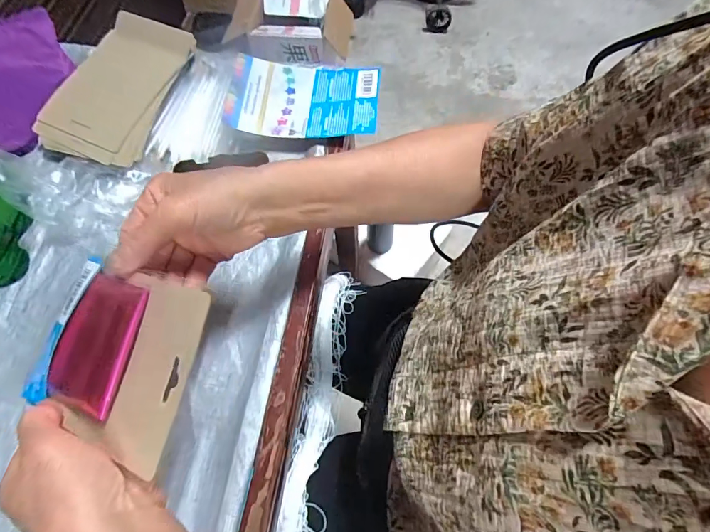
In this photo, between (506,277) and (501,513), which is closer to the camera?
(501,513)

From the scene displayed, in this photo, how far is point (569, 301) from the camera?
221mm

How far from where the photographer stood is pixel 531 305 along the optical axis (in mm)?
245

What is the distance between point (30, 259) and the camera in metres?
0.443

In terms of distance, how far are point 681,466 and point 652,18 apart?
2322 millimetres

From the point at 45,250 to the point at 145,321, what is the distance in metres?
0.270

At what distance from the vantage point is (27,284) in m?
0.431

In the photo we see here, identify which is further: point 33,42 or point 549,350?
point 33,42

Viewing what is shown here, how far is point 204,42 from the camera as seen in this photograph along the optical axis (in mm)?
1657

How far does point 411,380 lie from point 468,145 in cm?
21.7

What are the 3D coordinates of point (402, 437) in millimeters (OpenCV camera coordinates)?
(40, 144, 341)

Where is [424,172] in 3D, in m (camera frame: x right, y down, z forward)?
(0.062, -0.083, 0.361)

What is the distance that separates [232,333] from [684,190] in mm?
362

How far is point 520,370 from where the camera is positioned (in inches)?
9.26

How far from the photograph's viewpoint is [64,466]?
23.1 centimetres

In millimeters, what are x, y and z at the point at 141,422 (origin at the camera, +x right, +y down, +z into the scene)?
(-133, 97, 252)

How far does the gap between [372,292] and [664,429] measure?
0.452 metres

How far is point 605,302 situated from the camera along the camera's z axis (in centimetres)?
20.3

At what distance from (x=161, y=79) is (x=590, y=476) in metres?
0.582

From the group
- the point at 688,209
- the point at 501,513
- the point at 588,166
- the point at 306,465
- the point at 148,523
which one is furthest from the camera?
the point at 306,465

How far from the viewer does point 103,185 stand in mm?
479

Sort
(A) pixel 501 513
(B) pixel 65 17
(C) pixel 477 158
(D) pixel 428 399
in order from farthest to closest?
1. (B) pixel 65 17
2. (C) pixel 477 158
3. (D) pixel 428 399
4. (A) pixel 501 513

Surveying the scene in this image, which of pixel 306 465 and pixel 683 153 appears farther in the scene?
pixel 306 465
